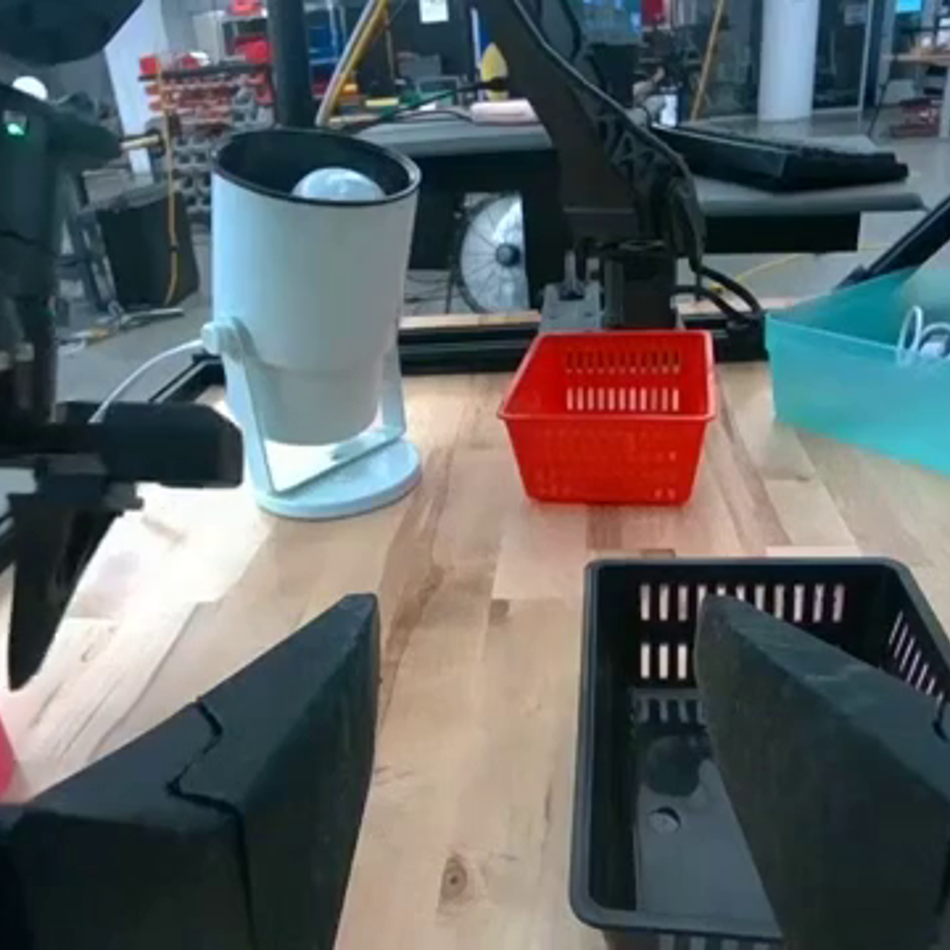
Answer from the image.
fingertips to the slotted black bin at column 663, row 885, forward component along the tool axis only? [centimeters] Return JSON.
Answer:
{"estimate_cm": 10.2}
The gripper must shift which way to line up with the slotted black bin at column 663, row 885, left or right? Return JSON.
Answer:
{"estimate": "right"}
